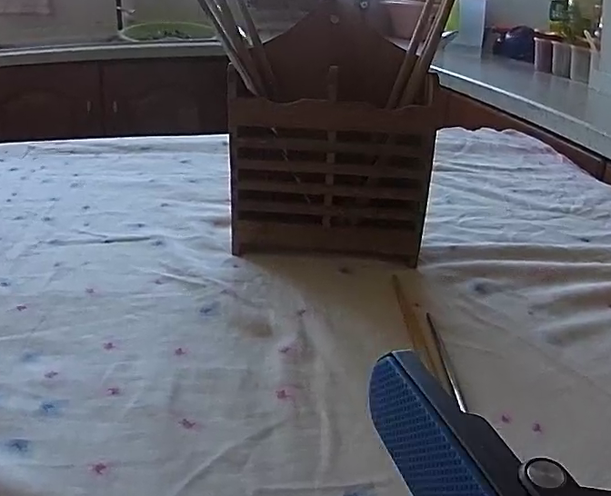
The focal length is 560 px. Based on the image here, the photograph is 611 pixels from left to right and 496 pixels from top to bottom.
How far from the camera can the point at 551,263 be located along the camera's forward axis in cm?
42.3

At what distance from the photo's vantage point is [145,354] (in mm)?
289

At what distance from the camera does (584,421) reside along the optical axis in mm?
263

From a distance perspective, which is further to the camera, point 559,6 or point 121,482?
point 559,6

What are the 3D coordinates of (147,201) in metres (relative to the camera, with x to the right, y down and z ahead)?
(-0.141, -0.042, 0.489)

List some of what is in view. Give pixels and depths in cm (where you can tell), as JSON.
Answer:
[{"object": "cloth-covered table", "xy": [71, 415], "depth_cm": 23.7}, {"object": "slatted wooden utensil holder", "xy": [330, 181], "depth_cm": 38.8}, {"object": "sink", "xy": [71, 38]}]

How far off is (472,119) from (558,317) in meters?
0.695

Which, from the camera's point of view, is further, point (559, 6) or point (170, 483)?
point (559, 6)

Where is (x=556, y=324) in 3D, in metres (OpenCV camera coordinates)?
(0.171, 0.052, 0.347)

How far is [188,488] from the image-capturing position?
21.0 centimetres

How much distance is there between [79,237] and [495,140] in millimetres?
567

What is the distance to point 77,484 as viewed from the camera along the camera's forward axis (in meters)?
0.200

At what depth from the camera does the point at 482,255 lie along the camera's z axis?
430mm

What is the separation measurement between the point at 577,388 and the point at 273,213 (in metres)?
0.239

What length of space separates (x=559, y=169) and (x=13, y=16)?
1.753 meters

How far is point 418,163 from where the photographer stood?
38.3 cm

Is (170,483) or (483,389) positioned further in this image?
(483,389)

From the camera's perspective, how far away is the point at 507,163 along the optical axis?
66.7 cm
